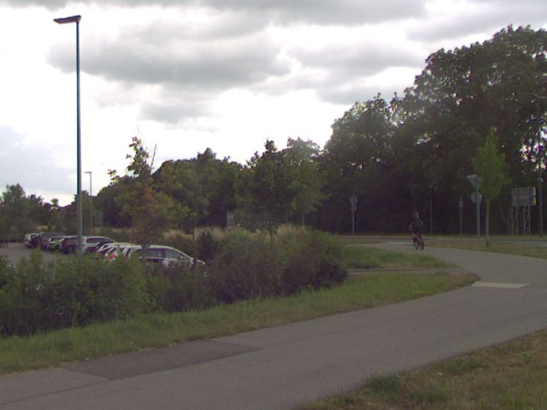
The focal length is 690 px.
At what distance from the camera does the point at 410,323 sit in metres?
9.90

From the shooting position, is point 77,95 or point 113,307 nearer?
point 113,307

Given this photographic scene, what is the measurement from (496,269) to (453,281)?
4135 mm

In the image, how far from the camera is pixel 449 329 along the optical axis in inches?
370

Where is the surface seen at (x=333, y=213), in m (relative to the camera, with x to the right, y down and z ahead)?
(5.95, 0.88, 73.66)

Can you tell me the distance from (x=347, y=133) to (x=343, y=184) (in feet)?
32.8

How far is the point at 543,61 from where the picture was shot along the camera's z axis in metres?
63.3

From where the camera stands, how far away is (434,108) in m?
69.4

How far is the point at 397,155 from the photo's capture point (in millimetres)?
74775

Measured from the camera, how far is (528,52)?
59734mm

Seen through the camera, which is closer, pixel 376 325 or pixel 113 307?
pixel 376 325

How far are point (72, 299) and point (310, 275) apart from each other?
26.1 ft

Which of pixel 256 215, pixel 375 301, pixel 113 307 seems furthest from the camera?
pixel 256 215

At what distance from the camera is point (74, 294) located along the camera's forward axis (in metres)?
11.7

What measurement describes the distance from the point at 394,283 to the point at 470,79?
53.2 meters

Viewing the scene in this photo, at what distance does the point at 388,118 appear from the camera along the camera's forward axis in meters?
79.5

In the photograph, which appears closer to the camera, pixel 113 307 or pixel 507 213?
pixel 113 307

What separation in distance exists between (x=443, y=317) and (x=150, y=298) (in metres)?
4.96

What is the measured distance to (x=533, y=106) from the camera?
200 ft

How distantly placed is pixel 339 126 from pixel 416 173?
16.3 meters

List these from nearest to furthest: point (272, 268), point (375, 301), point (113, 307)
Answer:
point (113, 307) < point (375, 301) < point (272, 268)

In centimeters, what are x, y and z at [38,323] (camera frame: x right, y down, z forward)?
(-398, 195, 1116)

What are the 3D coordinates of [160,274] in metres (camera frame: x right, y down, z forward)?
(-2.42, 1.41, 14.42)
